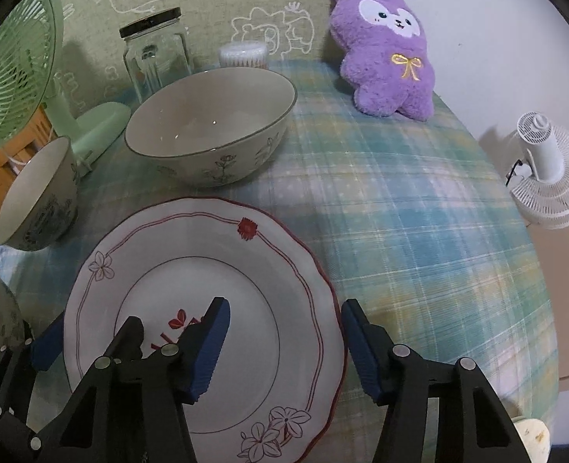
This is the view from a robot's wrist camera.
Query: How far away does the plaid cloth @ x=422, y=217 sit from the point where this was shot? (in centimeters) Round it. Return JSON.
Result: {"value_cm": 18}
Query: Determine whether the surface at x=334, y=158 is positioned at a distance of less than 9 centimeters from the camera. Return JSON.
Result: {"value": false}
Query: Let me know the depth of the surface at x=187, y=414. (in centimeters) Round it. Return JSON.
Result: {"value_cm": 10}
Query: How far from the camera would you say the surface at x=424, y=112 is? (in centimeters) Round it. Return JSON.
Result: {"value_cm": 25}
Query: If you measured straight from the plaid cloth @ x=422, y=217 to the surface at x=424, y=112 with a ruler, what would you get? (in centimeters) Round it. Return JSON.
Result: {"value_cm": 17}
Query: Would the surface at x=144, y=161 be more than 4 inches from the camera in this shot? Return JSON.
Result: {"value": true}
